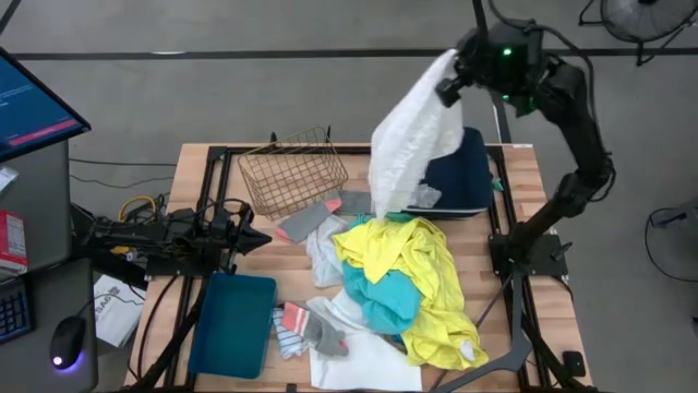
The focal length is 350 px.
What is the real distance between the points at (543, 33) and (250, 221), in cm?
74.6
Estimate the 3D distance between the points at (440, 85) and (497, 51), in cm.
12.9
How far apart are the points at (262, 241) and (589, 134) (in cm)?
69.1
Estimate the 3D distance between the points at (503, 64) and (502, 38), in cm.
4.1
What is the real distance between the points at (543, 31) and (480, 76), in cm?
13.3
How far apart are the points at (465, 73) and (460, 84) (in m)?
0.02
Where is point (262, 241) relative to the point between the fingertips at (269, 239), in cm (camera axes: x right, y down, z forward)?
-1.7, 0.5, -0.6
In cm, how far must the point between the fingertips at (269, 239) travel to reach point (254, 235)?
3.8
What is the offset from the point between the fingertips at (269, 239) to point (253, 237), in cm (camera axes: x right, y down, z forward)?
-4.3, -0.4, 1.0
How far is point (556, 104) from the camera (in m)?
0.52
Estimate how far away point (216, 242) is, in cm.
83.6
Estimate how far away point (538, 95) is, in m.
0.52
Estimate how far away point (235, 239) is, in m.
0.83
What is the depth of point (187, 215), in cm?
78.3
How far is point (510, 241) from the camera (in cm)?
90.4
